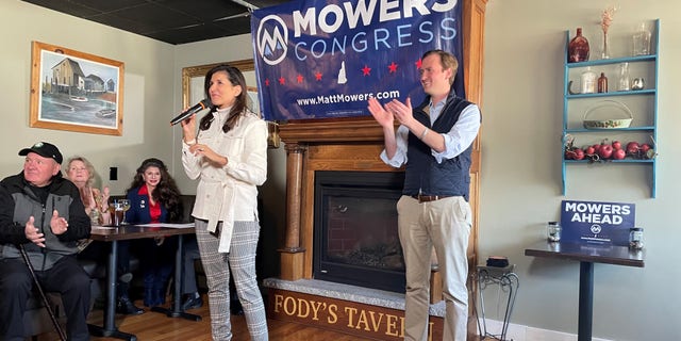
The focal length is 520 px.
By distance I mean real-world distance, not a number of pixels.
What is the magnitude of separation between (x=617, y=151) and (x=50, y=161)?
9.79 feet

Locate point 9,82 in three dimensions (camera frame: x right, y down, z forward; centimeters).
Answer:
(-237, -63, 371)

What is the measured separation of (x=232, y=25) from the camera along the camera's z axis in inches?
167

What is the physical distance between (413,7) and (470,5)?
32 cm

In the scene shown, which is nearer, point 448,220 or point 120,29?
point 448,220

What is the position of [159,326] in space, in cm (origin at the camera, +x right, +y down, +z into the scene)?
(-115, 99, 329)

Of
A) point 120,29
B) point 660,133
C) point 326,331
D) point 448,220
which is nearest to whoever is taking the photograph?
point 448,220

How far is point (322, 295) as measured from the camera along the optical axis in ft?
10.8

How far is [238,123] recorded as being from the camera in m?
2.21

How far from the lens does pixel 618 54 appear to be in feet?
9.25

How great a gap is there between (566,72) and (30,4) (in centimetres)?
373

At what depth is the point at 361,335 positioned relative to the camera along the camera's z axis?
3156 millimetres

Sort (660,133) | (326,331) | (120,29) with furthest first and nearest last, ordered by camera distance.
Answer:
(120,29) > (326,331) > (660,133)

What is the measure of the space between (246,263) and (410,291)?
31.6 inches

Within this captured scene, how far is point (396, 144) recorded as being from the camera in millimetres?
2455

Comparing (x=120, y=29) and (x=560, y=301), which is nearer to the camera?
(x=560, y=301)

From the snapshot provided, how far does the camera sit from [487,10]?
320 centimetres

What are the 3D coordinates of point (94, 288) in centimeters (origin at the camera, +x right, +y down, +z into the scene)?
(-159, 76, 335)

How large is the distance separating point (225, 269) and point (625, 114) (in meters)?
2.23

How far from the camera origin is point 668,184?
2695 mm

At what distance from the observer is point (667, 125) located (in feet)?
8.84

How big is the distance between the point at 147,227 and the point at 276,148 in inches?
53.0
